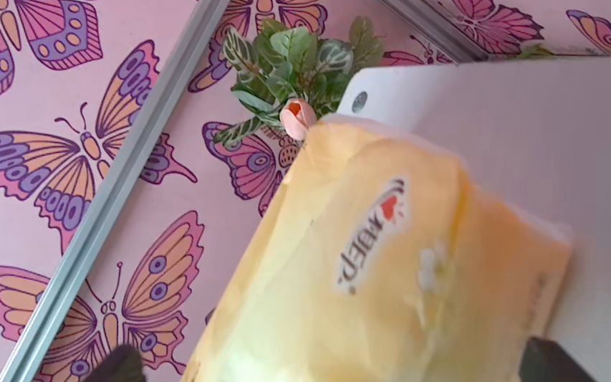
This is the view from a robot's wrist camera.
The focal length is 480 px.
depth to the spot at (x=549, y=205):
5 in.
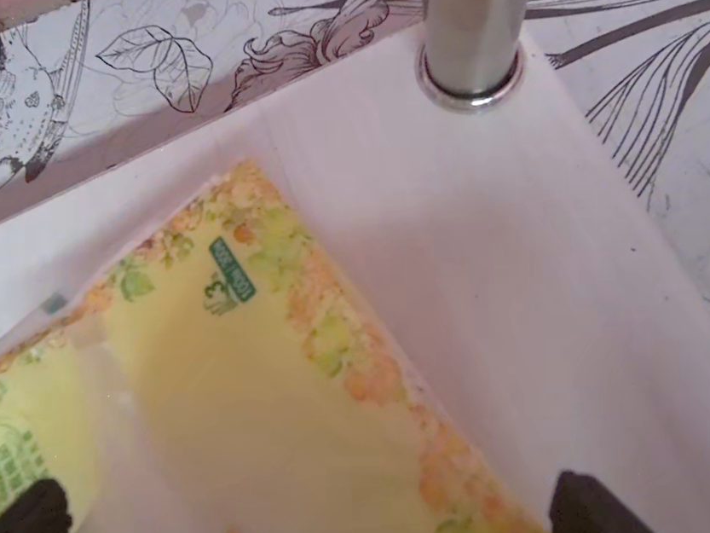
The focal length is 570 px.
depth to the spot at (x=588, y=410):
6 in.
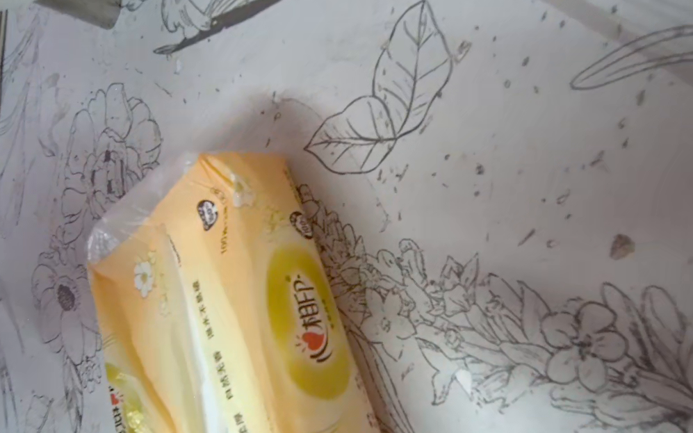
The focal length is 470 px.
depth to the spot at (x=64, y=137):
12 in.
